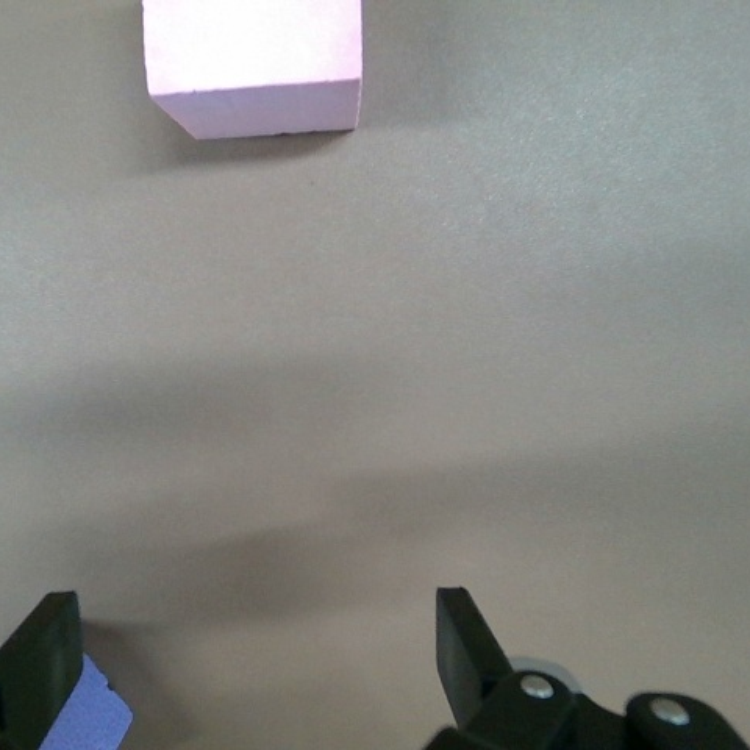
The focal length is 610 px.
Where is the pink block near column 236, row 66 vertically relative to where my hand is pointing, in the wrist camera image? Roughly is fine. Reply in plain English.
According to the wrist camera, the pink block near column 236, row 66 sits relative to the claw's center line at 14 cm up.
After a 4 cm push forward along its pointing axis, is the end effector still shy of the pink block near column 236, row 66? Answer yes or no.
no
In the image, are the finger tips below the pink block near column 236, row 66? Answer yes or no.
Yes.
